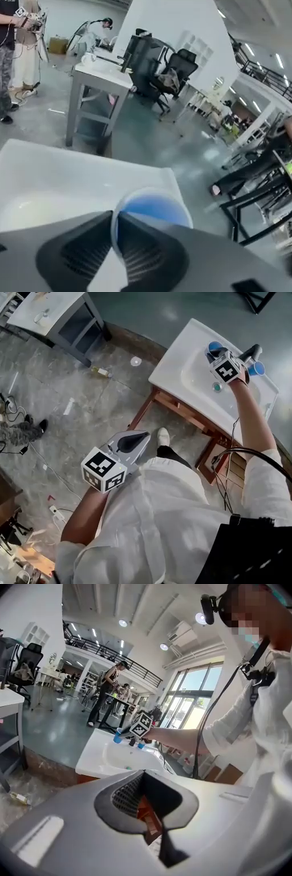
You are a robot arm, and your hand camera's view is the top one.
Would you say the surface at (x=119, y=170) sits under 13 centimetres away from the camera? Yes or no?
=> No.
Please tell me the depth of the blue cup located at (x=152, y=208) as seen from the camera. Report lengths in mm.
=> 123
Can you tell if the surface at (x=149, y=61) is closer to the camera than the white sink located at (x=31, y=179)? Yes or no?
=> No.
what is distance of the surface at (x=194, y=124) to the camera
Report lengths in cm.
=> 282.2
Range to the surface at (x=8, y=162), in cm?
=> 13.2
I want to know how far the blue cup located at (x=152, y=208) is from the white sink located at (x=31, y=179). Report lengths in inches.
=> 8.0
